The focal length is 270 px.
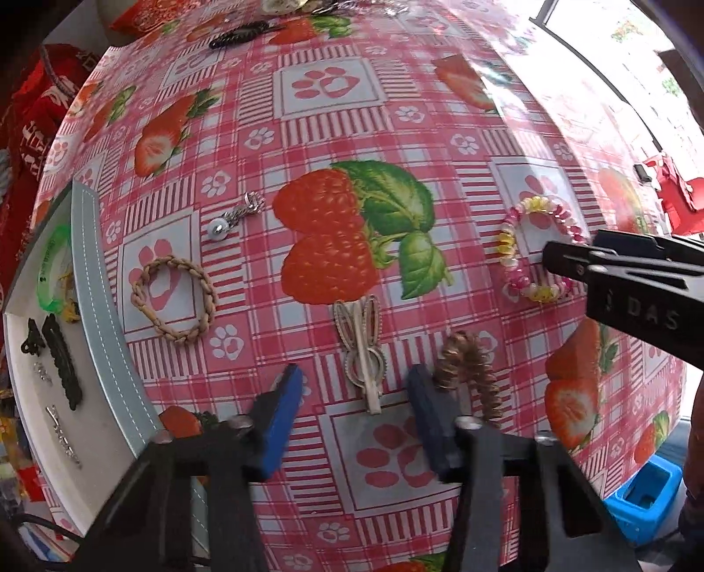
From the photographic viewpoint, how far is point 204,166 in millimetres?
139

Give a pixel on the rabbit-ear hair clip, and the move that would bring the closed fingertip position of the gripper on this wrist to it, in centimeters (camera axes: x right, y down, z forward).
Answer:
(361, 352), offset (0.3, -1.1, -0.6)

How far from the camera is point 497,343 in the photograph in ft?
0.417

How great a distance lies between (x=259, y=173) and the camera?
0.138 meters

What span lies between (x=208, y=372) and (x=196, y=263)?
6.0 centimetres

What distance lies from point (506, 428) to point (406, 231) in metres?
0.121

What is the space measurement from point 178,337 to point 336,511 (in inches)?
5.01

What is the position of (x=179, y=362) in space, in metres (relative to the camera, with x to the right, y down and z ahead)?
(-0.097, 0.034, 0.125)

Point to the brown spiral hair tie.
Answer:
[468, 372]

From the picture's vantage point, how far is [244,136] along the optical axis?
0.143 metres

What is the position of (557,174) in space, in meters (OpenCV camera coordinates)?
(0.147, -0.092, 0.141)

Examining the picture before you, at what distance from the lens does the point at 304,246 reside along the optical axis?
133 millimetres

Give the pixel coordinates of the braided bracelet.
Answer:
[174, 299]

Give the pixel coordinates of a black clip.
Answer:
(61, 367)

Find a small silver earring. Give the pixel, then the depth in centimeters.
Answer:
(232, 216), 13.4 centimeters

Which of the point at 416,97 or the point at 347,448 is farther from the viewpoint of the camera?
the point at 416,97

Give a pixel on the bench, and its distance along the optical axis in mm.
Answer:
(325,131), 142 mm

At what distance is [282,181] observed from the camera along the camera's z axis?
138 mm

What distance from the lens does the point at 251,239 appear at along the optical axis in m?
0.133

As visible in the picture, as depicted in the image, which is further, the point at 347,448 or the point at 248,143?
the point at 248,143

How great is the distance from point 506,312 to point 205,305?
0.160m

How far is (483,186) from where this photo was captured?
138 millimetres
